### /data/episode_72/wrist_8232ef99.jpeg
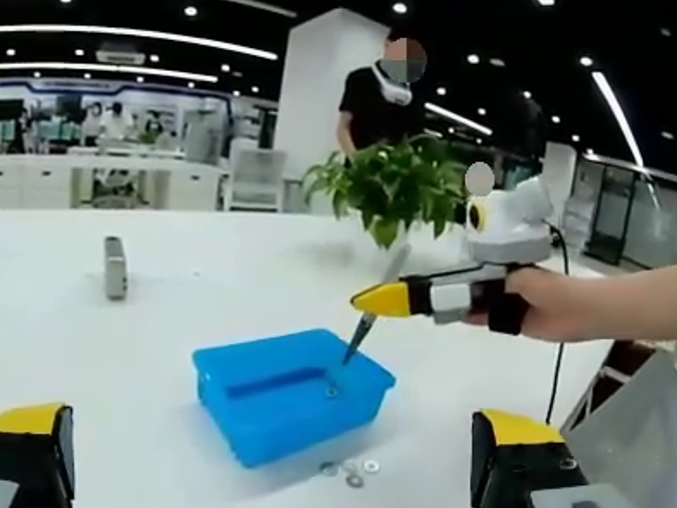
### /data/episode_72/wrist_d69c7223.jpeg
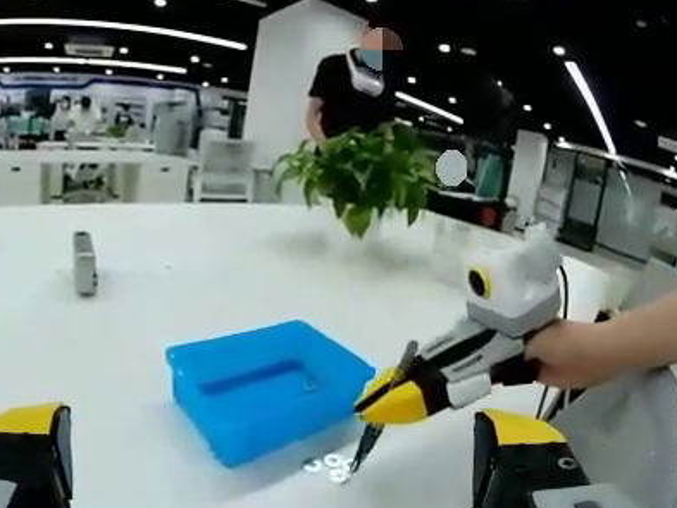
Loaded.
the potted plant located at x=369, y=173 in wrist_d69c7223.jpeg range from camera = 745 mm.
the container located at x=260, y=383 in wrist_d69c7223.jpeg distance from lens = 359 mm.
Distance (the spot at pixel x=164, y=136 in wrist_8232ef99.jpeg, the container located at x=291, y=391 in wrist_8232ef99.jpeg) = 5559 mm.
